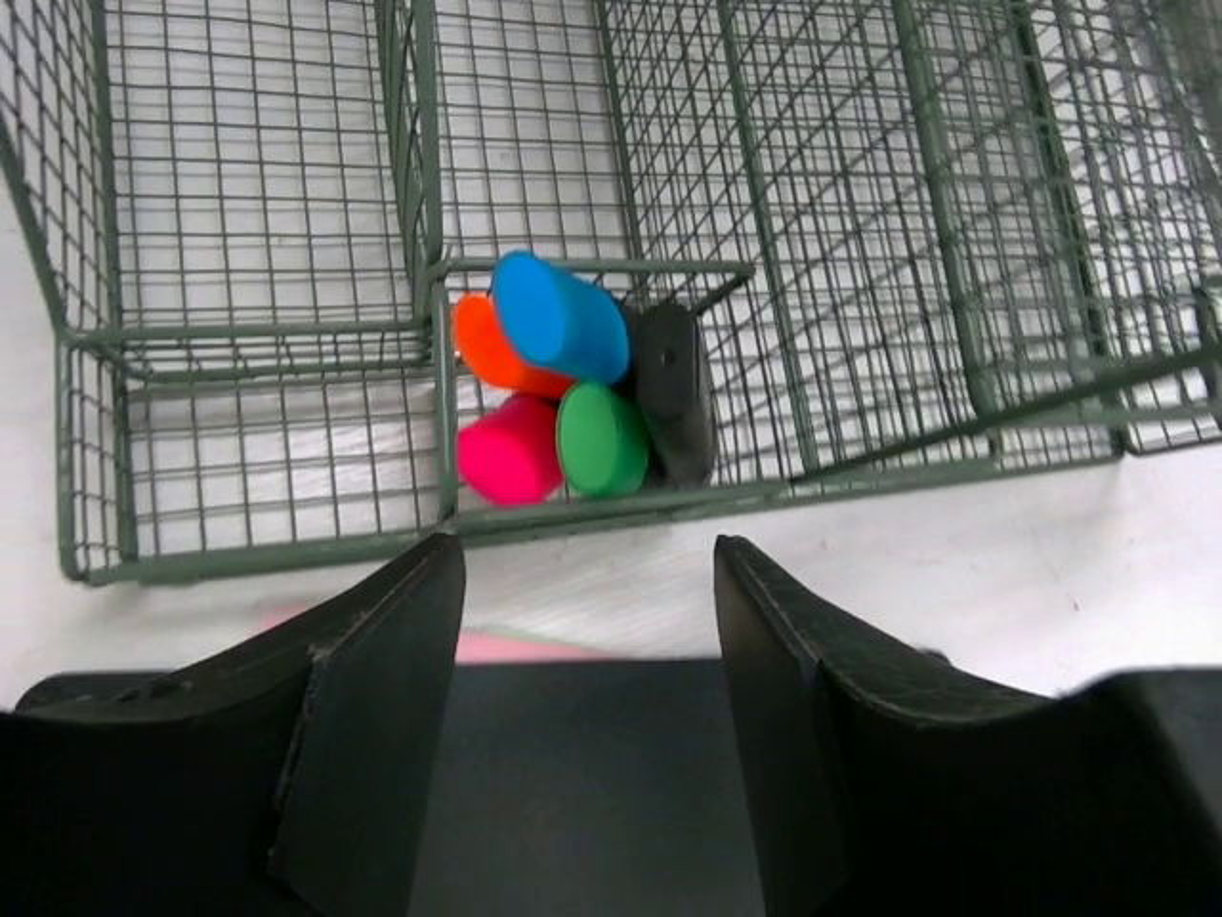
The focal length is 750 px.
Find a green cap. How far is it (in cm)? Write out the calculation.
Position in the image: (600, 428)
Edge pixels: (603, 386), (603, 495)
Size in pixels = 495 - 386 = 109 px
Physical size ≈ 2.3 cm
Distance = focal length · physical size / size in pixels = 750 · 2.3 / 109 = 15.8 cm
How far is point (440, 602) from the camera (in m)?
0.131
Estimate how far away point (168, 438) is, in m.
0.217
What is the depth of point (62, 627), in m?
0.204
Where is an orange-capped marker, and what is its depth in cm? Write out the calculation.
Position in the image: (485, 348)
Edge pixels: (455, 307), (544, 398)
Size in pixels = √((544 - 455)² + (398 - 307)²) = 127 px
Physical size ≈ 2.8 cm
Distance = focal length · physical size / size in pixels = 750 · 2.8 / 127 = 16.5 cm
